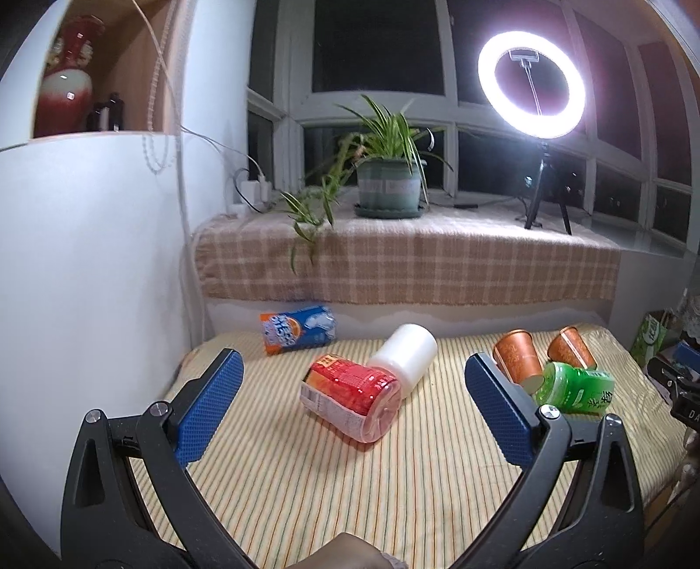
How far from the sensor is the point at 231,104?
20.58 inches

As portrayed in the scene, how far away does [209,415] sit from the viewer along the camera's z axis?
76 mm

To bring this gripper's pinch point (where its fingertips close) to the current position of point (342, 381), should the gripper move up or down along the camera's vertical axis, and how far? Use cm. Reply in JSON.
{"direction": "down", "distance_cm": 7.5}

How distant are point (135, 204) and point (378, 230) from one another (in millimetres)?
388

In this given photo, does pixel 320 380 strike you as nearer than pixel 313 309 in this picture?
Yes

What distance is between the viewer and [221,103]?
18.72 inches

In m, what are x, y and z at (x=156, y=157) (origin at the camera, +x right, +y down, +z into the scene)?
(-0.320, -0.197, 0.325)

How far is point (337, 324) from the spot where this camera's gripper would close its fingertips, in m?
0.360

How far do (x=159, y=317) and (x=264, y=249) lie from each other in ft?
0.731

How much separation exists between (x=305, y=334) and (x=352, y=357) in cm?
8.5

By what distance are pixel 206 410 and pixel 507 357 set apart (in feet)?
1.238

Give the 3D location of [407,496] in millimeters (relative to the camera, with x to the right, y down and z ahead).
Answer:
(55, 217, 198)

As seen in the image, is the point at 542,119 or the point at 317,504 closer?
the point at 317,504

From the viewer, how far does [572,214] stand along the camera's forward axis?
105.3 centimetres

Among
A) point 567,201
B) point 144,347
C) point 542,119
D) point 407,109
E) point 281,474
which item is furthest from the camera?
point 567,201

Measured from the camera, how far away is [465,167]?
1.049m

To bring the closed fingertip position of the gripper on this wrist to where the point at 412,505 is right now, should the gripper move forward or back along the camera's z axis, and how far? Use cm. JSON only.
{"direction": "forward", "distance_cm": 5.6}

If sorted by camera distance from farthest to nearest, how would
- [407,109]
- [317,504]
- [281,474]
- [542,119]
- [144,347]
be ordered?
[407,109] > [542,119] > [144,347] > [281,474] > [317,504]

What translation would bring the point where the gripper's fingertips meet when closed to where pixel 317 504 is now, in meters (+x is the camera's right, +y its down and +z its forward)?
(-0.033, 0.186, 0.062)

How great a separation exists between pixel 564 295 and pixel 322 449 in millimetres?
528

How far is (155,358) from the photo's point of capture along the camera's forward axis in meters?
0.346

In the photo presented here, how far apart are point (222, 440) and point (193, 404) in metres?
0.264

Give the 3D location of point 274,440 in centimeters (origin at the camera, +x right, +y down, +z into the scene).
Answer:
(-9.0, 19.1, 26.7)

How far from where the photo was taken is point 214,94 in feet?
1.437

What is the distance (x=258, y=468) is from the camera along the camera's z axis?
226 mm

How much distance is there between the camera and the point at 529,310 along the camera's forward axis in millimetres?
452

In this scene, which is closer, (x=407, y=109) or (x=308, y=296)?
(x=308, y=296)
